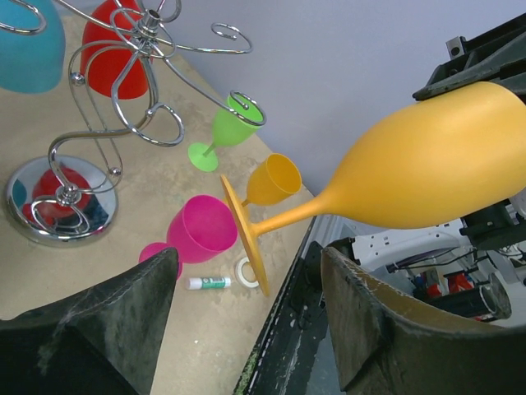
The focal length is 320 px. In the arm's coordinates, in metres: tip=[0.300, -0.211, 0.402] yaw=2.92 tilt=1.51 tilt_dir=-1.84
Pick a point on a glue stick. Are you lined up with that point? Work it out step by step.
Glue stick: at (194, 283)
Where the gripper would land if it went straight down: (73, 374)
Gap right in the picture: about 0.129 m
Gap up in the picture: about 0.141 m
Picture right, in the arm's axes = (cos(yaw), sin(yaw)) = (cos(2.92), sin(2.92)) = (-0.976, 0.220)
Picture up, in the arm's axes = (-sin(yaw), cos(yaw)) = (-0.220, -0.976)
Move = gap right * picture right + gap up * picture up = 0.129 * (-0.976, 0.220) + 0.141 * (-0.220, -0.976) = (-0.157, -0.109) m
Target = tip + move = (0.300, -0.211) + (-0.157, -0.109) = (0.143, -0.320) m
Distance to move = sqrt((-0.157)^2 + (-0.109)^2) = 0.191 m
Lined up (within 0.02 m)? 0.191 >= 0.02, so no
